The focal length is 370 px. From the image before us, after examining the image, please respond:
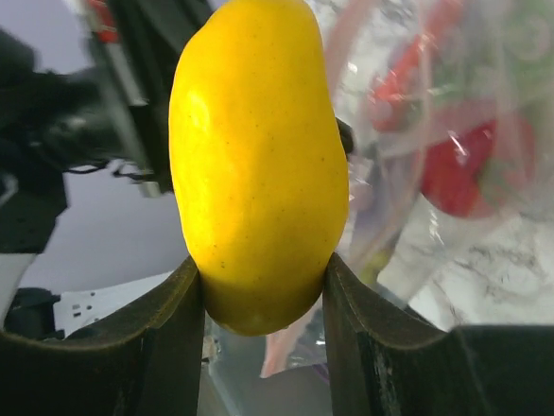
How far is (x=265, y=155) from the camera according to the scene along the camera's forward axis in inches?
4.13

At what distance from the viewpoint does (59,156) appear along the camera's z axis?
0.230m

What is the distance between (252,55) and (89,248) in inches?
28.07

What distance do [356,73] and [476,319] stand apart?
0.307m

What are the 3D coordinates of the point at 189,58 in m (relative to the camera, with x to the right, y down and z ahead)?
(-0.026, -0.045, 0.111)

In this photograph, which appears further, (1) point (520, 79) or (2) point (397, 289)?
(2) point (397, 289)

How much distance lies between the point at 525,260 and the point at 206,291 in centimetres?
30.0

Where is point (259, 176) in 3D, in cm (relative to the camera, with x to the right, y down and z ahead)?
(-0.5, -0.9, 10.6)

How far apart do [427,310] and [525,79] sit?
241mm

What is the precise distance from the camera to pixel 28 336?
1.375 ft

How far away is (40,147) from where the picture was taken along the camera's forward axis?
0.228 metres

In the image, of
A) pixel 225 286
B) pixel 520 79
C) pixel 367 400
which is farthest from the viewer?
pixel 520 79

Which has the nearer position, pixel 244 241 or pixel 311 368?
pixel 244 241

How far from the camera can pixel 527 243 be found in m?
0.305

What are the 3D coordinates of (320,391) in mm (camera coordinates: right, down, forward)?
(67, 286, 571)

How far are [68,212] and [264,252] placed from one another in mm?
669

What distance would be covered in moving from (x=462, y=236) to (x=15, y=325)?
486mm

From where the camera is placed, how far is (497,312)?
1.085 feet

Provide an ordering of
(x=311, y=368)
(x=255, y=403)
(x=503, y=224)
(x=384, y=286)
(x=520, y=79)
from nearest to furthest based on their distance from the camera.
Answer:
(x=520, y=79), (x=503, y=224), (x=384, y=286), (x=311, y=368), (x=255, y=403)

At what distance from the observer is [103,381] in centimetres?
5.5

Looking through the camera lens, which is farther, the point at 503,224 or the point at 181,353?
the point at 503,224

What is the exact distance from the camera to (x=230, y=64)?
104 mm

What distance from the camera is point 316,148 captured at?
0.109m
